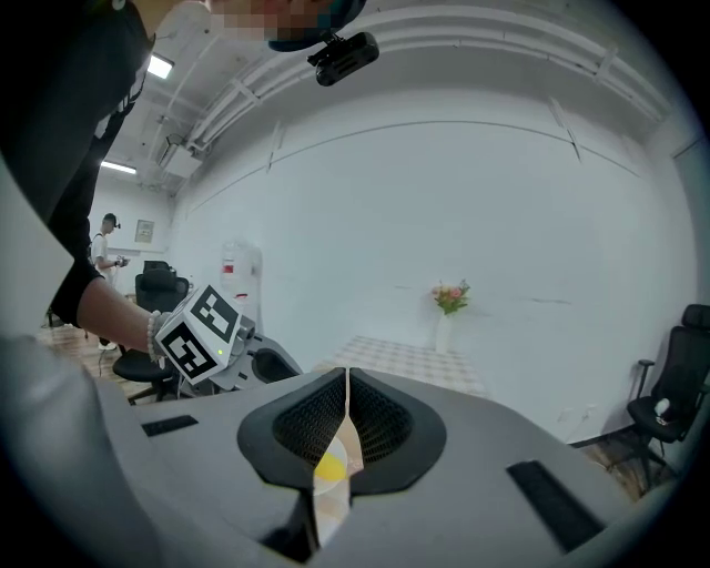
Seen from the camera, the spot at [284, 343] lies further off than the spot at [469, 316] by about 0.453 meters.
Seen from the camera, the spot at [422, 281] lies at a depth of 0.818 meters.
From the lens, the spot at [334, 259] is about 1.005 meters away.
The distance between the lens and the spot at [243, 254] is 1.165 meters.
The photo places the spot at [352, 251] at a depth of 0.961 meters.
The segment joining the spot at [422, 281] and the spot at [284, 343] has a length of 1.053 meters.
